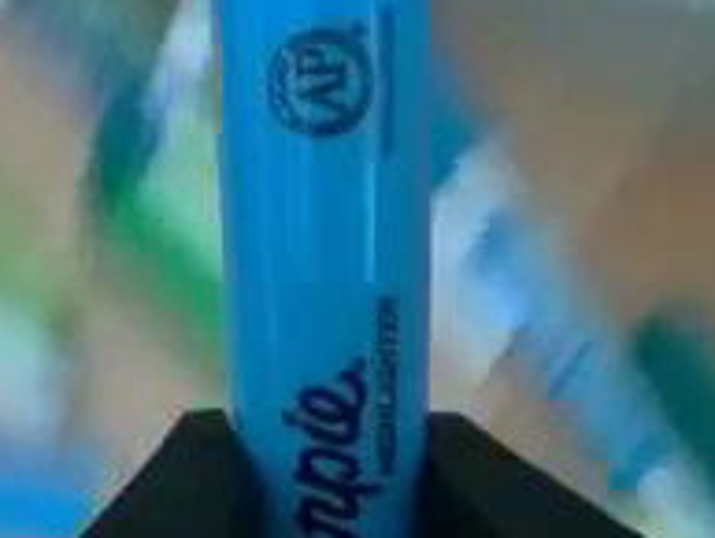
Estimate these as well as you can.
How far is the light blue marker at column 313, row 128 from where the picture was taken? 85 millimeters
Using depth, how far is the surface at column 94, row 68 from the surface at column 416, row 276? 159 millimeters
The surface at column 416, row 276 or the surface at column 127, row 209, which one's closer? The surface at column 416, row 276
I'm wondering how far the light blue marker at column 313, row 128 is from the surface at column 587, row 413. 137 millimeters
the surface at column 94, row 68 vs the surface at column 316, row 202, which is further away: The surface at column 94, row 68
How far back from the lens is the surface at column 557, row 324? 215 millimeters
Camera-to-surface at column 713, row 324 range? 214 millimeters
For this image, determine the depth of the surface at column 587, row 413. 211 millimeters
